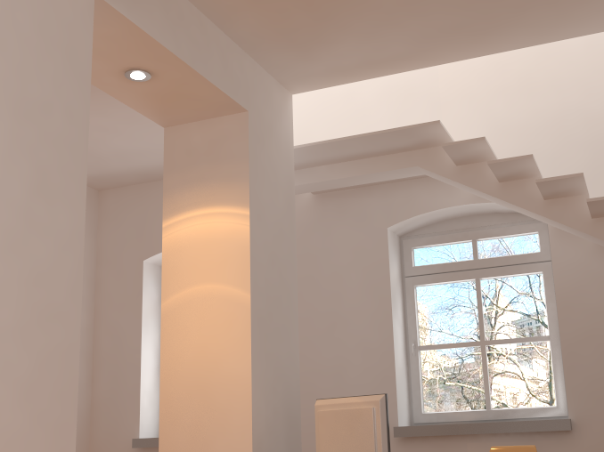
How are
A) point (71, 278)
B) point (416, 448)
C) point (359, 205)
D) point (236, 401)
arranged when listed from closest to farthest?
point (71, 278) → point (236, 401) → point (416, 448) → point (359, 205)

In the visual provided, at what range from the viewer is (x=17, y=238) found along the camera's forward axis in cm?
307

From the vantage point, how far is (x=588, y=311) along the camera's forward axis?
5776mm

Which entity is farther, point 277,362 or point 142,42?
point 277,362

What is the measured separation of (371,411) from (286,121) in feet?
7.43

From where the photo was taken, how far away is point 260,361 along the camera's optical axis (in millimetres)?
4791

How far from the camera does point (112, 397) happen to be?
24.0 ft

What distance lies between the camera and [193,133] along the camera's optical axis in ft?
17.1

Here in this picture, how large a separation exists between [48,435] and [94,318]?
182 inches

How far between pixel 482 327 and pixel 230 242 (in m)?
2.54

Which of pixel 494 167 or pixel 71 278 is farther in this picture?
pixel 494 167

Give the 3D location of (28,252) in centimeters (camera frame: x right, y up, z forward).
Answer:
(-105, -10, 312)

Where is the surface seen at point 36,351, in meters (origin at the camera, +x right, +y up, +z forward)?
(-1.02, -0.48, 3.08)

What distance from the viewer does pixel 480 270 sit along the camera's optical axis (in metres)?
6.51

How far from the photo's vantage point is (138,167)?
23.9 feet

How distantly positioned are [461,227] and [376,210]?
75 cm

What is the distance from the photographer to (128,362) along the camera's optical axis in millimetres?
7317

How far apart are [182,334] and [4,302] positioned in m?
2.02

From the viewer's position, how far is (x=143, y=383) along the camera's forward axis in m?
7.26

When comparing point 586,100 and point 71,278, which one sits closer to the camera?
point 71,278

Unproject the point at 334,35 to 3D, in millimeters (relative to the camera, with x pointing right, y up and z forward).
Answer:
(205, 1199, 4966)

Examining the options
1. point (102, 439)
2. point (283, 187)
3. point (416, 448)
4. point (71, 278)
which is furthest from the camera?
point (102, 439)

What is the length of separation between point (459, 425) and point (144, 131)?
133 inches
